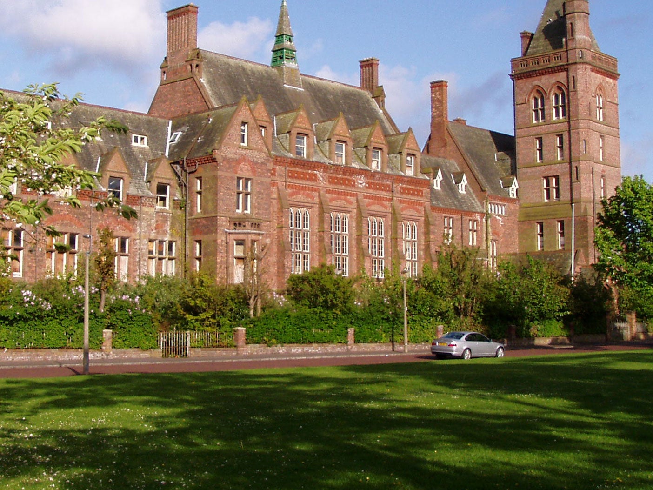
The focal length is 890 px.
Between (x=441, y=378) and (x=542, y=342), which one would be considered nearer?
(x=441, y=378)

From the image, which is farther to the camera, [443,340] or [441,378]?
[443,340]

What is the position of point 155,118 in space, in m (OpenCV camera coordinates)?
(-11.70, -8.61, 60.33)

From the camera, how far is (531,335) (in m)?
67.1

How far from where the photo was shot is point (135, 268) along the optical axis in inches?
2101

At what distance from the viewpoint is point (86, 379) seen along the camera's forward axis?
28936 millimetres

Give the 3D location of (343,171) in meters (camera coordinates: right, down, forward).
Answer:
(1.20, -5.26, 63.94)

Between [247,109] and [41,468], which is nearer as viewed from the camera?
[41,468]

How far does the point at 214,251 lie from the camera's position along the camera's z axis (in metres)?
54.6

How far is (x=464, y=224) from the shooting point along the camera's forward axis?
78109mm

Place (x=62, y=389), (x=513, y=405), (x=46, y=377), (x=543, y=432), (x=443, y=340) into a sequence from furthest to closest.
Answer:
(x=443, y=340) → (x=46, y=377) → (x=62, y=389) → (x=513, y=405) → (x=543, y=432)

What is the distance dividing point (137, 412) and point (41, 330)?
2546cm

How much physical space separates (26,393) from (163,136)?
37401 millimetres

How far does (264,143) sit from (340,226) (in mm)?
9460

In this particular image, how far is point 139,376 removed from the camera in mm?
30027

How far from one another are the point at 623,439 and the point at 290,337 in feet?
122

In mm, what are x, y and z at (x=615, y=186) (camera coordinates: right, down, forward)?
(25465, -5158, 80523)

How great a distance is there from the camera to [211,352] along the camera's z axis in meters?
48.4

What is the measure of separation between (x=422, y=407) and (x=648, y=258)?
44686 mm

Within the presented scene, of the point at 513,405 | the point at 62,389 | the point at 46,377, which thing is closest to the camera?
the point at 513,405

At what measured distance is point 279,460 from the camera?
14067 mm

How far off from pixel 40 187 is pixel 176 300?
3558 centimetres

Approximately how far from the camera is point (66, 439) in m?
16.3
